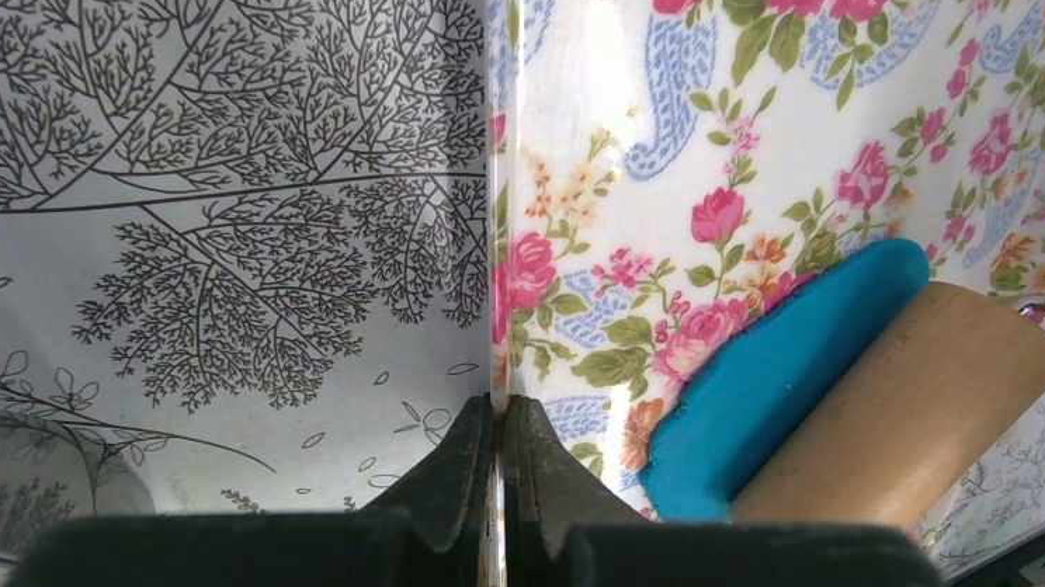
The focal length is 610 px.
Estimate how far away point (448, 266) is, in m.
0.132
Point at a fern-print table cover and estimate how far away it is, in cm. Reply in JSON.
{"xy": [742, 132], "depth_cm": 14.2}
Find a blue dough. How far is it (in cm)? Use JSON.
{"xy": [746, 400], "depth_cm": 18.3}
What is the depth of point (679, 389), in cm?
17.5
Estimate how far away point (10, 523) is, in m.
0.101
